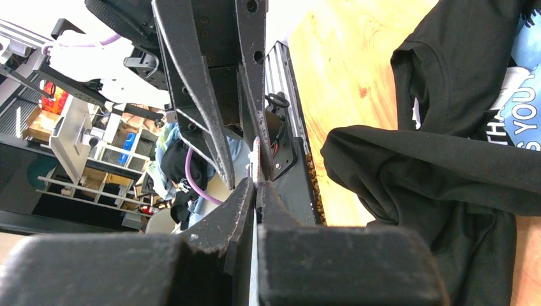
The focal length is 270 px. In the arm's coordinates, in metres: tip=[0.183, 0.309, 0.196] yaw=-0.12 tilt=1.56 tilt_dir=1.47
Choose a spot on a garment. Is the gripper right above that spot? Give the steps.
Garment: at (444, 184)
Where the gripper would land: (430, 248)
Gap right in the picture ≈ 0.039 m
Gap up in the picture ≈ 0.033 m
Picture right, in the arm's axes = (cos(yaw), sin(yaw)) = (cos(-0.12), sin(-0.12)) = (0.993, -0.120)
Picture up, in the arm's axes = (-sin(yaw), cos(yaw)) = (0.120, 0.993)
Move = gap right × picture right + gap up × picture up = 0.039 × (0.993, -0.120) + 0.033 × (0.120, 0.993) = (0.043, 0.028) m
Target = tip + move = (0.183, 0.309) + (0.043, 0.028) = (0.226, 0.337) m
Length of the move = √(0.043² + 0.028²) = 0.051 m
Lined up (within 0.02 m)? 0.051 ≥ 0.02, so no
